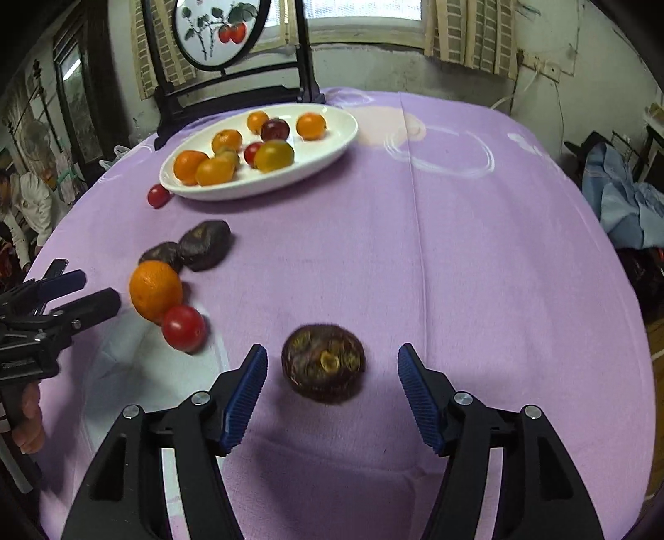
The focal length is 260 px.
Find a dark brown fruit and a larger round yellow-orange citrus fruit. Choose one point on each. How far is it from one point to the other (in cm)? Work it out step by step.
Dark brown fruit: at (323, 360), depth ≈ 12.0 cm
Larger round yellow-orange citrus fruit: at (155, 285), depth ≈ 13.8 cm
Difference in the image plane ≈ 11.7 cm
Depth difference = 13.8 - 12.0 = 1.8 cm
Straight-line distance = √(difference in the image plane² + depth difference²) = √(11.7² + 1.8²) = 11.8 cm
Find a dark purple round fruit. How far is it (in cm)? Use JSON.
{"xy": [275, 128], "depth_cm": 27.5}
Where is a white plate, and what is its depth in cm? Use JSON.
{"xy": [252, 186], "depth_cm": 20.3}
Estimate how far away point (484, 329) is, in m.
0.140
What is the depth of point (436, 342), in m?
0.139
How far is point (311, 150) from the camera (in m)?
0.279
